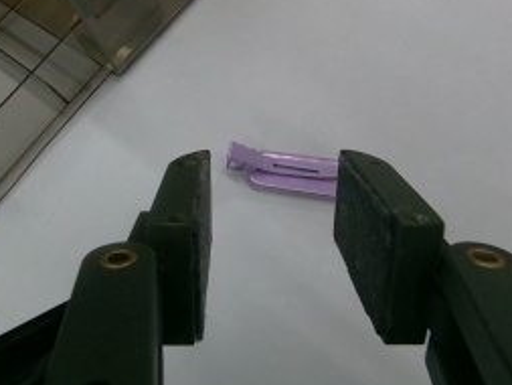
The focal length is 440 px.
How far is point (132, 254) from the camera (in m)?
0.070
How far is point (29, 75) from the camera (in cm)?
21.3
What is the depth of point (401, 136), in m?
0.172
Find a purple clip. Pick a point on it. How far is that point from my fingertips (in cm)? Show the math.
Where the fingertips would meet: pixel (274, 189), depth: about 11.2 cm
Purple clip: pixel (280, 171), depth: about 17.1 cm
Ahead = object depth - fingertip depth = 17.1 - 11.2 = 5.9 cm
Right of the fingertips: about 0.7 cm
Down from the fingertips: about -0.4 cm
Total distance = sqrt(ahead^2 + right^2 + down^2) = sqrt(5.9^2 + 0.7^2 + (-0.4)^2) = 6.0 cm
